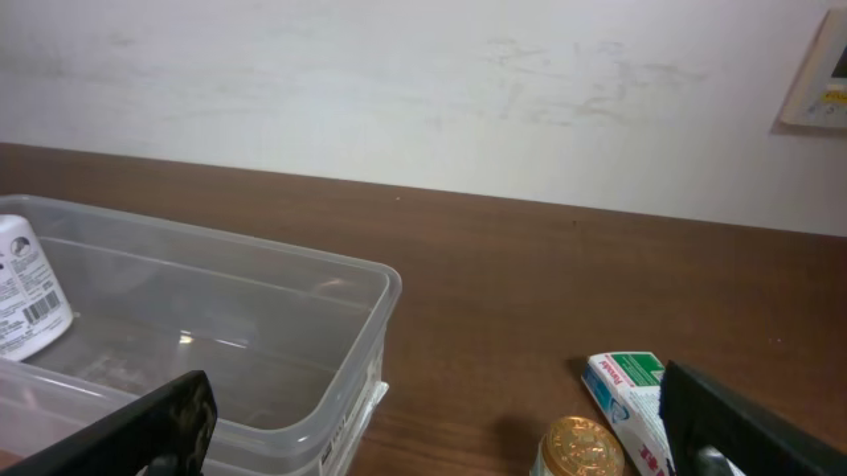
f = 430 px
- What is the Euclidean distance from the gripper fingertips to the container at (254, 310) (mm)? Just the number.
= 244
- For the gold-capped jar at (580, 451), what's the left/right correction for the gripper (mm)? Just the number. Use signs: + is right.
= 82
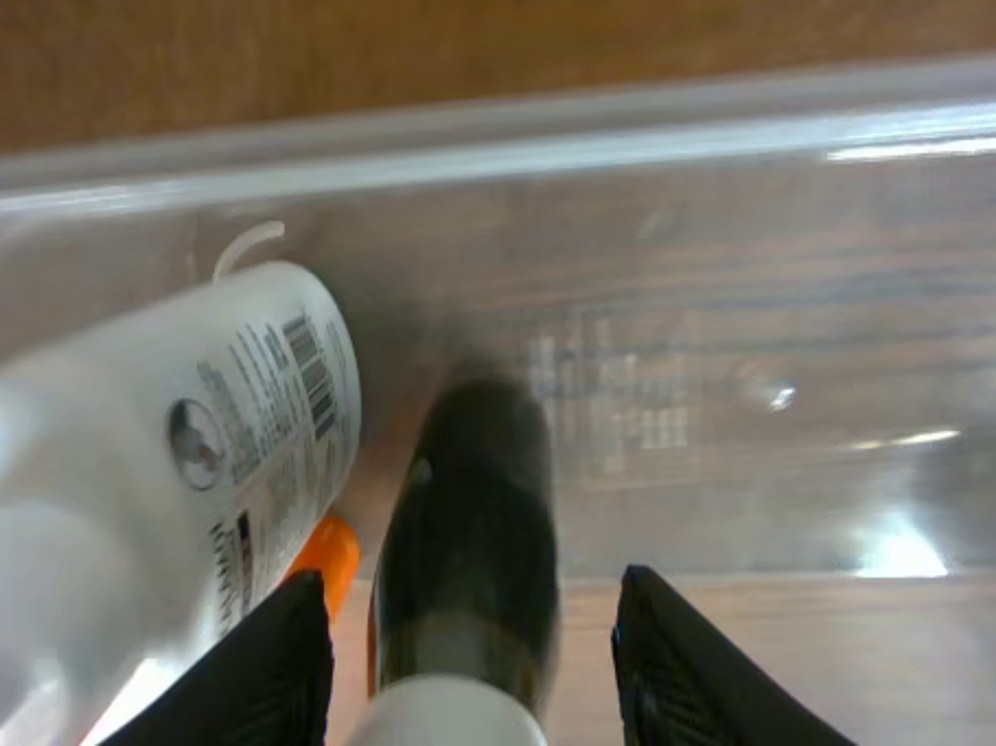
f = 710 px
- What is the Euclidean distance from the gripper fingertips to the container at (815, 276) (mm)? Just the number.
= 124
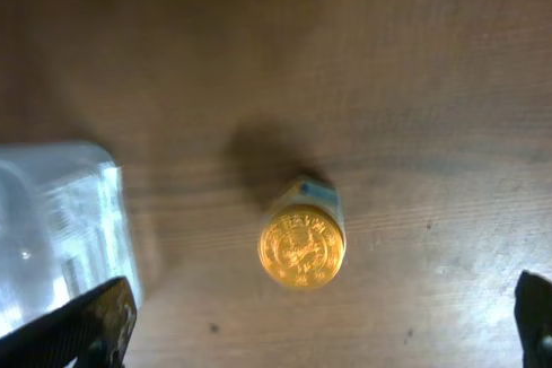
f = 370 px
- What is the Euclidean distance from the gripper fingertips to the gold-capped jar at (303, 242) (mm)? Just the number.
= 70
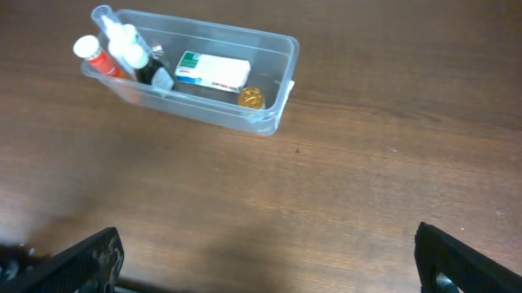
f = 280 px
- What is the Euclidean distance from the gripper fingertips to the container at (203, 103) (mm)? Just the number.
= 325
